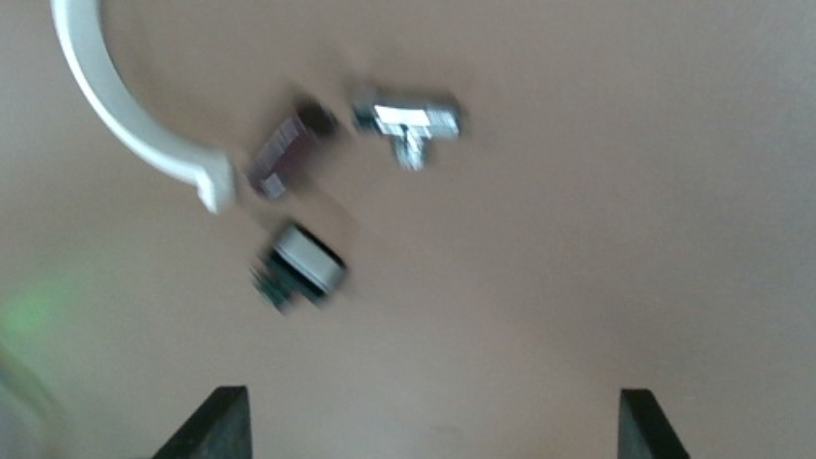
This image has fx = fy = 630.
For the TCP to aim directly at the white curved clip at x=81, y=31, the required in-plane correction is 22 centimetres left and 13 centimetres up.
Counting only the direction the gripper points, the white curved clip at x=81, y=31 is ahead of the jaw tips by 21 centimetres.
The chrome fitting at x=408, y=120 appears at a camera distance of 34 centimetres.
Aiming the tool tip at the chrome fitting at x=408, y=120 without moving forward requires 3 centimetres left and 8 centimetres up.
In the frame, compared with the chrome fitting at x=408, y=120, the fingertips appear lower.
